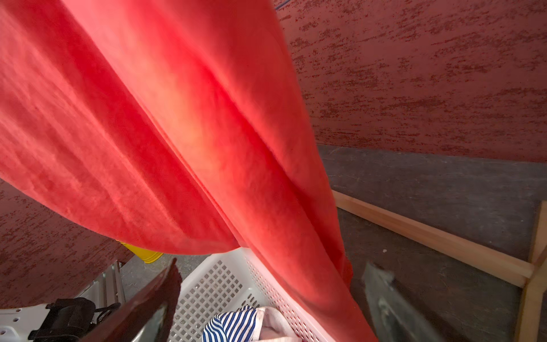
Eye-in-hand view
1. How far should the hand move laterally to line up with the white basket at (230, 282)? Reply in plain English.
8.0 cm to the left to line up with the white basket.
2. Give the along-axis distance from the fingertip plane to the white basket. Tell me briefly.
Still 18.4 cm.
3. Looking through the gripper camera, what's the vertical distance between the gripper's aim line and the white basket? Tell me briefly.
Just 27.4 cm down.
